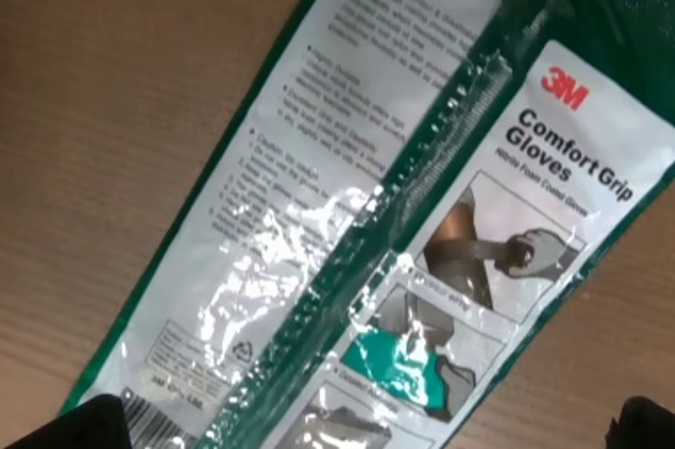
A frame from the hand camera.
Should the hand be moved left or right to match up with the barcode?
left
quick check: the package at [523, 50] left or right of the tool tip
right
Along the approach vector, what's the offset from the TCP to the barcode (cm)?
10.5 cm
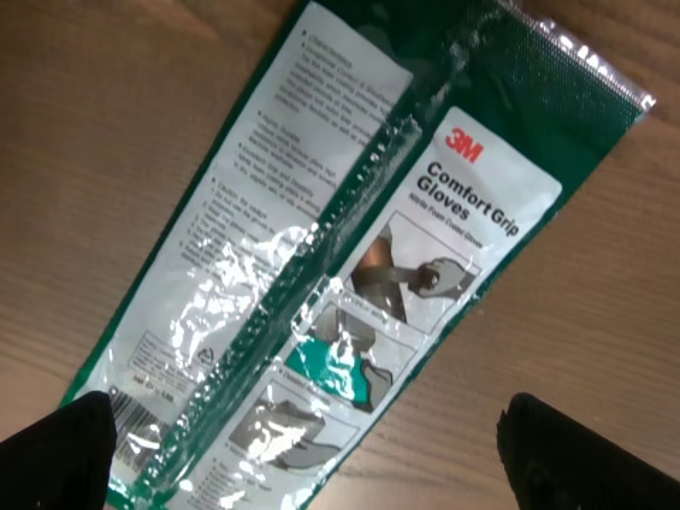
Should the hand be moved left or right to match up with the barcode?
left
quick check: the package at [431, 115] left or right of the tool tip
right
Along the approach vector, what's the offset from the TCP to the package (cm)?
11.5 cm
